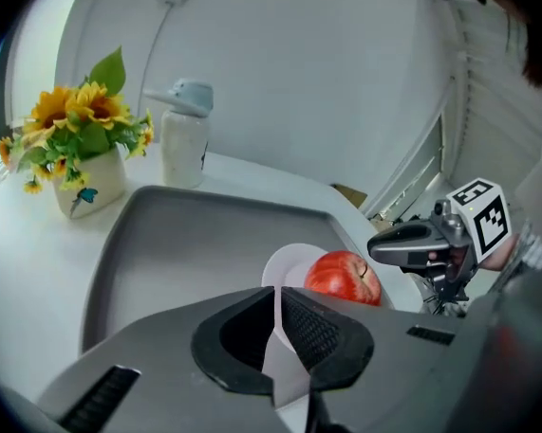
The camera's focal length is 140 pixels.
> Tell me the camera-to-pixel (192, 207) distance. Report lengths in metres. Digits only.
0.200
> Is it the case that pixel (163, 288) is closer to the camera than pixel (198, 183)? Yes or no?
yes
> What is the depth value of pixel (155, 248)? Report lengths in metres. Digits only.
0.133
